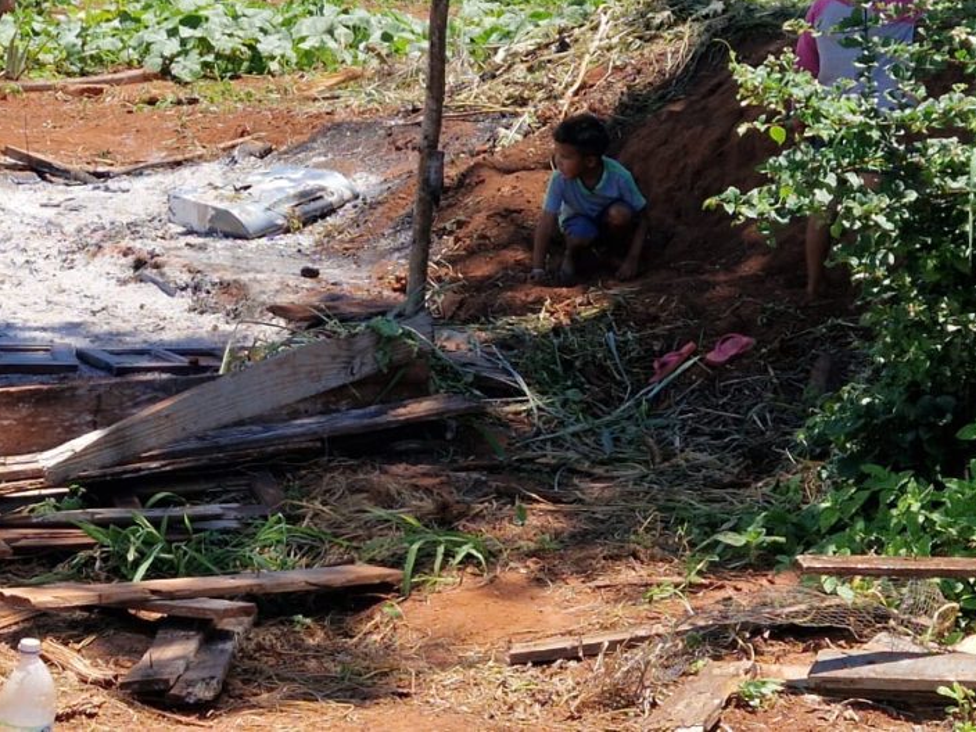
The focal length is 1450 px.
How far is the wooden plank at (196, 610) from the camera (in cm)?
350.0
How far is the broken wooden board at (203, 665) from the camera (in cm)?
325.6
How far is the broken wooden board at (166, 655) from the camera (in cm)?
330.8
